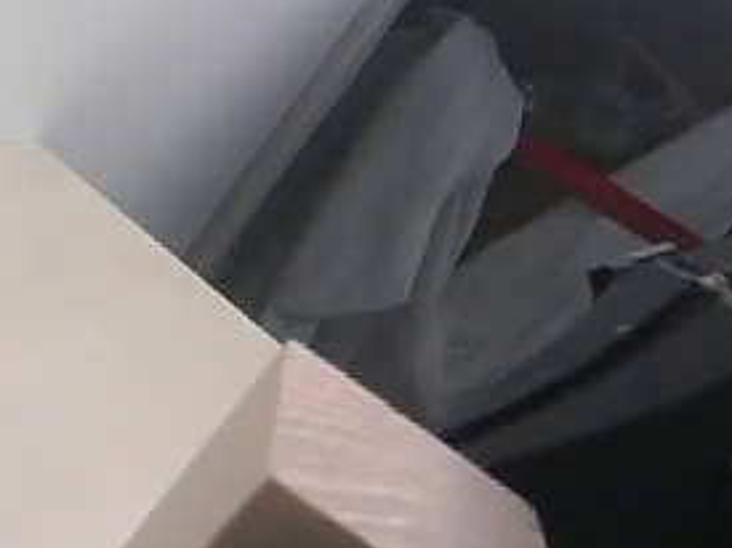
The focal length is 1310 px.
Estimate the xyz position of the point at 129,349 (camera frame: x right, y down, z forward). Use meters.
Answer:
(-0.128, 0.041, 0.700)

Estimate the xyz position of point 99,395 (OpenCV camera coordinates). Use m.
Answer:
(-0.131, 0.060, 0.634)

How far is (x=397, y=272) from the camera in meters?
1.806

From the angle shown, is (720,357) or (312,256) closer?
(720,357)

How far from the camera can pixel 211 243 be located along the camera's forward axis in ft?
4.672

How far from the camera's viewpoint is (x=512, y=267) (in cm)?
213.1

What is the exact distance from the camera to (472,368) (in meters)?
2.087

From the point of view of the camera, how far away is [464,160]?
1.825 meters

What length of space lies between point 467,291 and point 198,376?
143.4 centimetres

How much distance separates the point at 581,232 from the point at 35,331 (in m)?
1.531

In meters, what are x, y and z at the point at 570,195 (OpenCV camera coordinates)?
(0.319, -0.122, 2.116)

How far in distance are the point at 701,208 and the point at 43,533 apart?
1684 mm

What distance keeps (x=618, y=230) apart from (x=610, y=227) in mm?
17

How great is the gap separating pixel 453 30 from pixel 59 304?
3.884ft

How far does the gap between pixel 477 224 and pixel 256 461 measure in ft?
6.808

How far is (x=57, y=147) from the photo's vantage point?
910 millimetres

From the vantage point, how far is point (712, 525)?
0.633 feet

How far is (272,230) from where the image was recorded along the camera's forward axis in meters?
1.779

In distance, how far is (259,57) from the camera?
117.9 cm
